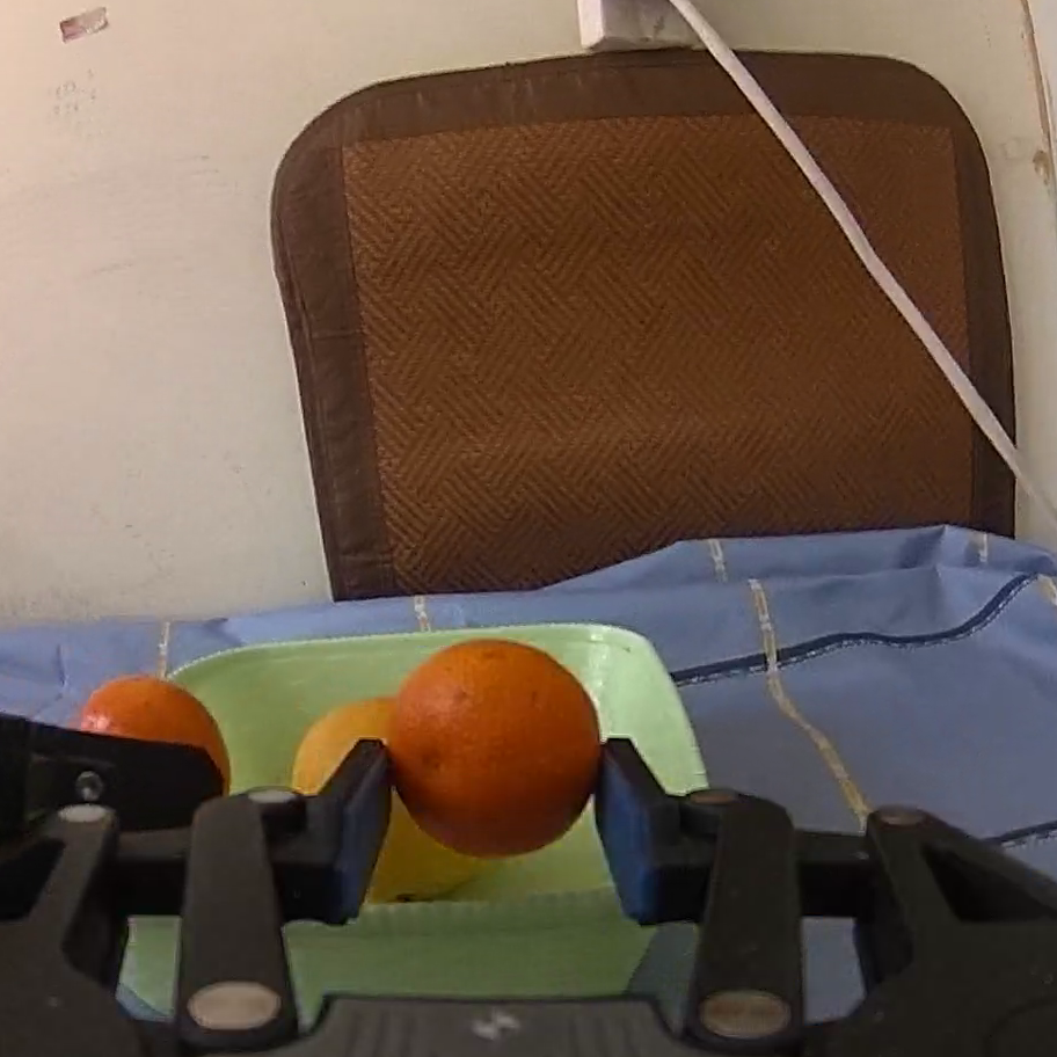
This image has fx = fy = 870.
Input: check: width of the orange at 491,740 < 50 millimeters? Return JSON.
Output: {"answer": true}
